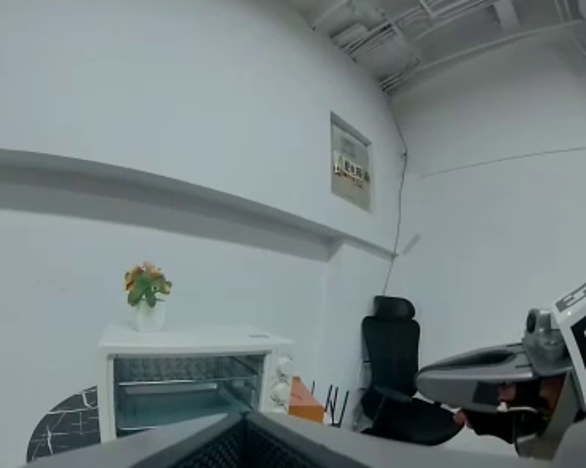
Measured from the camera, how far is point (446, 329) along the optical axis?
60.86 inches

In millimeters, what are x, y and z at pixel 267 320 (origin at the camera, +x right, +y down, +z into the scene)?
(-122, 431, 1155)

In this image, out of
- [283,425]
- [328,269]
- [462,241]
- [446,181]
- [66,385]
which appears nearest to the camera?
[283,425]

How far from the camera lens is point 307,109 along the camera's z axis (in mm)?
1385

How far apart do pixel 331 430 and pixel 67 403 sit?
2.631ft

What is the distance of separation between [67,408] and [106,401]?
1.178 feet

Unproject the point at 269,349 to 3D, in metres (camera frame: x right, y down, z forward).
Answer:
(-0.046, 0.245, 0.475)

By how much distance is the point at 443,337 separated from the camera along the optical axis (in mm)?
1542

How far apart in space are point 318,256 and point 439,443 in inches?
50.44

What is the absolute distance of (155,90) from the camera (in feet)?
2.665

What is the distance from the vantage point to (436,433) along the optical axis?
96.2 cm

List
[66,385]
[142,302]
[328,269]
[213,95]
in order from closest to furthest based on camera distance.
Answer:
[142,302], [66,385], [213,95], [328,269]

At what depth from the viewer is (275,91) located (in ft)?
4.058

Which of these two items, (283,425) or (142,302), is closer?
(283,425)

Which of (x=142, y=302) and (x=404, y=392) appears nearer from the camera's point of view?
(x=142, y=302)

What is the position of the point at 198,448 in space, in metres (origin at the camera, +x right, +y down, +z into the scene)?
(-0.029, 0.070, 0.055)

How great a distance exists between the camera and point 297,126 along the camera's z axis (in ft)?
4.251

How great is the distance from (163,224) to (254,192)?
15.66 inches

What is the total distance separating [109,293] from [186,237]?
1.250ft

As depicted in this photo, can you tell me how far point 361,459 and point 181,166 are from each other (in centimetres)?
93.5

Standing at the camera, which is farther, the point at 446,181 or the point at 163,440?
the point at 446,181

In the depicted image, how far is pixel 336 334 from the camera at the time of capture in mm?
1381

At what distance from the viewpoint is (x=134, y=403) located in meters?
0.390
